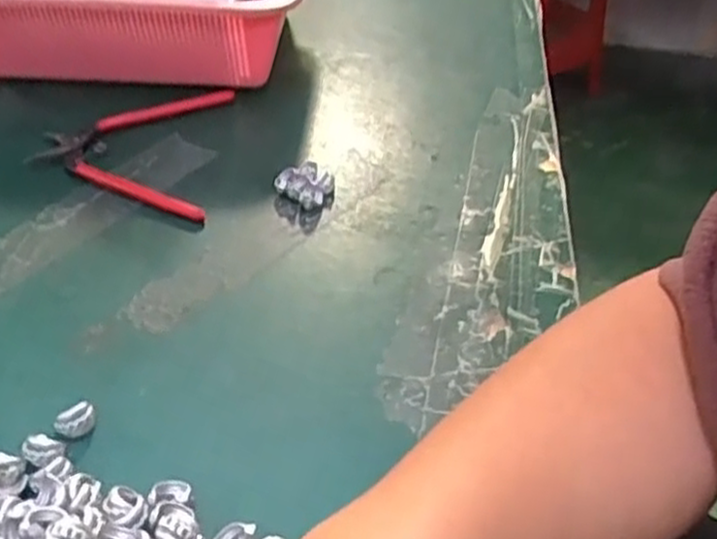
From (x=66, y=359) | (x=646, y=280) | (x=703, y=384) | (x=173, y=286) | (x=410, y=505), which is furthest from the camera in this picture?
(x=173, y=286)

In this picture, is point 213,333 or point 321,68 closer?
point 213,333

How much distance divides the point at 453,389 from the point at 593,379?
97 millimetres

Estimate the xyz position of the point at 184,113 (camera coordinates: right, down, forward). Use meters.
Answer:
(-0.125, -0.112, 0.551)

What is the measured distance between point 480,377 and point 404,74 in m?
0.318

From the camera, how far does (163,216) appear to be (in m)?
0.471

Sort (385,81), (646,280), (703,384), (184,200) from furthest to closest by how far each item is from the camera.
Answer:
1. (385,81)
2. (184,200)
3. (646,280)
4. (703,384)

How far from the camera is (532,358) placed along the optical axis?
1.009ft

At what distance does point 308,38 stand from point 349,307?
321 mm

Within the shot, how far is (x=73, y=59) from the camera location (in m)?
0.567

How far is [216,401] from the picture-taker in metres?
0.366

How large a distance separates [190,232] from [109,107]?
0.164 m

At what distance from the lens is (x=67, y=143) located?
1.688 feet

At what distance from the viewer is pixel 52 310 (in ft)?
1.360

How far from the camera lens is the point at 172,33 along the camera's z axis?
0.531 meters

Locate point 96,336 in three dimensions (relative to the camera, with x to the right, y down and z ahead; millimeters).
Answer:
(-137, 35, 401)

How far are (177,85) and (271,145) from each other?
4.09 inches

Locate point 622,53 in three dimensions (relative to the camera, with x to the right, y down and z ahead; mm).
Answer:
(813, -664, 2365)

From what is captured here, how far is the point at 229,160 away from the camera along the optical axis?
1.703ft

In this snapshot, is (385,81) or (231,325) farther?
(385,81)

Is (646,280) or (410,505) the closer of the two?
(410,505)

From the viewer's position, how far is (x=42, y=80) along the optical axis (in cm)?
58.7

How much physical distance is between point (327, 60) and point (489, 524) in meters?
0.467
